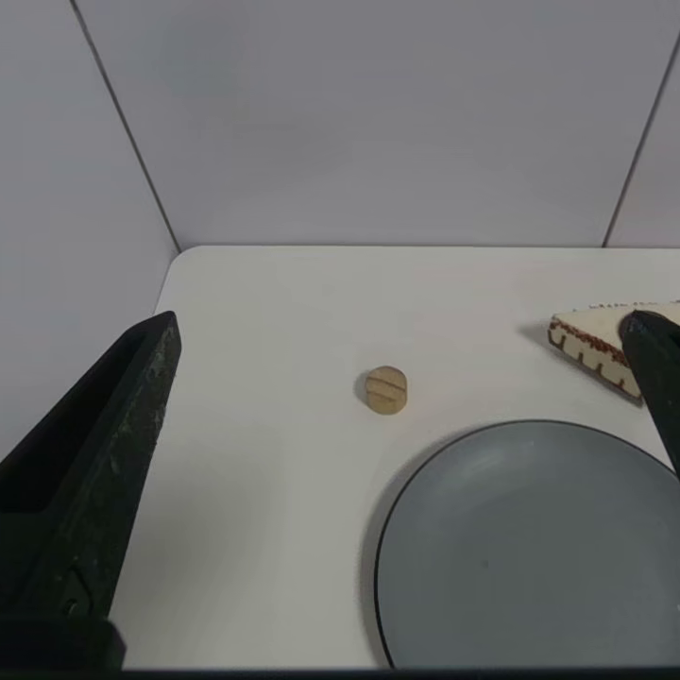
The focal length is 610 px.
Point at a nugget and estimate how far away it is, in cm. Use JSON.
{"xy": [387, 389], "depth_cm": 46.3}
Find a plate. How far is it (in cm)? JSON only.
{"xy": [484, 603], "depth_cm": 37.8}
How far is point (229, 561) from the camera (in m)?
0.412
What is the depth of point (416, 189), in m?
0.525
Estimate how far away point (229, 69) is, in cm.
45.3
